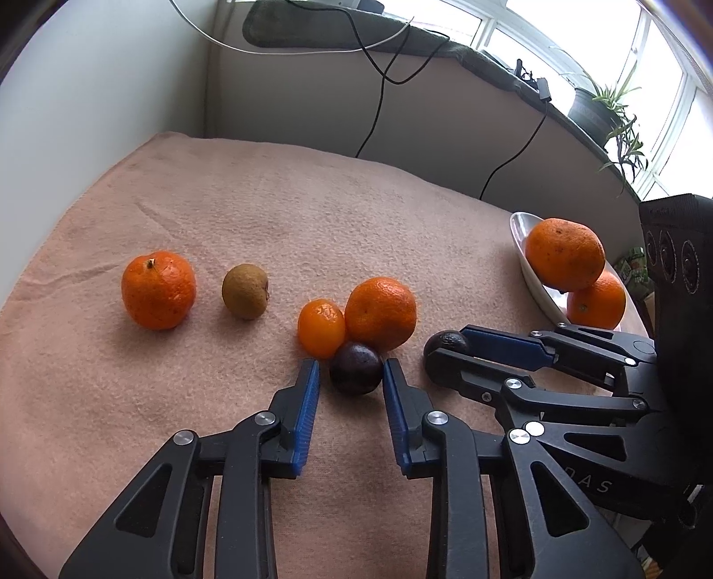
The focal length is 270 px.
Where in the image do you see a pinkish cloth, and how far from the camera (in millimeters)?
(311,213), 194 millimeters

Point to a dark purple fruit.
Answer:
[354, 367]

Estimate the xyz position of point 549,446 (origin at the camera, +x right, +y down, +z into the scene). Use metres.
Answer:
(0.059, 0.045, 0.057)

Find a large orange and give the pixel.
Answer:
(381, 313)

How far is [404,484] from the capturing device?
0.322 ft

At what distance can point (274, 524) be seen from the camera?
0.08 m

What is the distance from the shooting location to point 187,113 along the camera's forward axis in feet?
0.90

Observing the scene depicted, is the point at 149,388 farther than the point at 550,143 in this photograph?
No

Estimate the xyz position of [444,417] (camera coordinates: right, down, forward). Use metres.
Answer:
(0.028, 0.037, 0.075)

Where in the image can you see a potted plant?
[601,107]

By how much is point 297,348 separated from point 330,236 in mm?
87

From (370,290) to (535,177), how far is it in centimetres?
50.4

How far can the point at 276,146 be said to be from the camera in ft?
0.82

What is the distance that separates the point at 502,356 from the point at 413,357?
5.1cm

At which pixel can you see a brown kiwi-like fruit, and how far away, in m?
(245,291), 0.121 m

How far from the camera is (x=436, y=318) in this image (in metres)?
0.17

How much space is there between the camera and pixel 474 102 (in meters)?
0.31

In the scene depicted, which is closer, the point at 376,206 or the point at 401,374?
the point at 401,374

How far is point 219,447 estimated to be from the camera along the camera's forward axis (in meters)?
0.07

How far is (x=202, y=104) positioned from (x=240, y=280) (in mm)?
394

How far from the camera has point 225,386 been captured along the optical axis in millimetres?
107

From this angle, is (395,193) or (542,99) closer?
(395,193)
